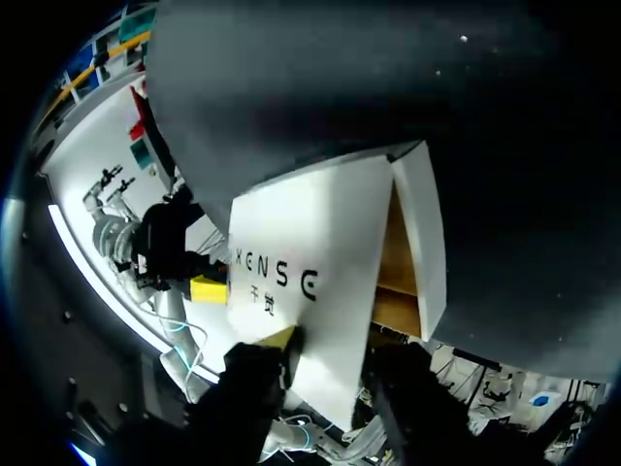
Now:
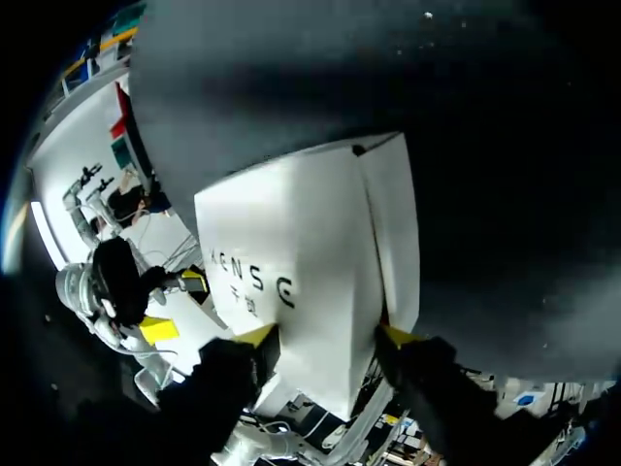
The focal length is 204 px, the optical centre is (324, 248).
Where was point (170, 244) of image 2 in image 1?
[194, 240]
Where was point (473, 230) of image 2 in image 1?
[498, 232]
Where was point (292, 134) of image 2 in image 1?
[337, 141]
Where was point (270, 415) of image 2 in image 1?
[290, 408]
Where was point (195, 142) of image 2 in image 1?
[229, 143]
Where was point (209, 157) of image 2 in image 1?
[245, 158]
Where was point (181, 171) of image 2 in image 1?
[212, 171]
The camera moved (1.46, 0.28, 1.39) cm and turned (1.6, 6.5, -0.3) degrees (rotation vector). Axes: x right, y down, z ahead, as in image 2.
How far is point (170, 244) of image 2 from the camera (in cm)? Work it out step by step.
In image 1: (194, 240)
Lens distortion: too large to triangulate
Depth by eye ≈ 238.7 cm
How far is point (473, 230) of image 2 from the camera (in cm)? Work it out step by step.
In image 1: (498, 232)
Lens distortion: too large to triangulate
Depth by eye ≈ 8.1 cm
